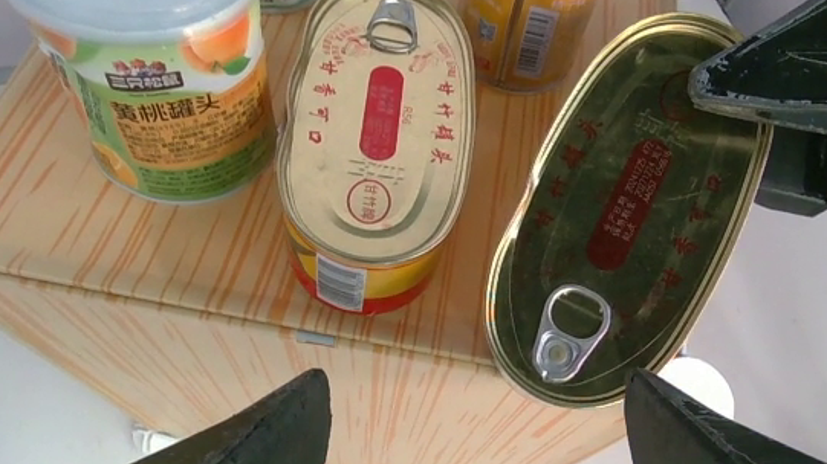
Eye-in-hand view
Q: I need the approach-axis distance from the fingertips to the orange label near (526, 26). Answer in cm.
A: Close to 19.4 centimeters.
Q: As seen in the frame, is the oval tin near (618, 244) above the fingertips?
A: Yes.
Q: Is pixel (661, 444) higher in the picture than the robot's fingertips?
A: No.
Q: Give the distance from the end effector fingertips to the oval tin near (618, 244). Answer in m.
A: Looks like 0.079 meters.
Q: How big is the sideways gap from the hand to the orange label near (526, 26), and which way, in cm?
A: From here, 2.3 centimeters to the right.
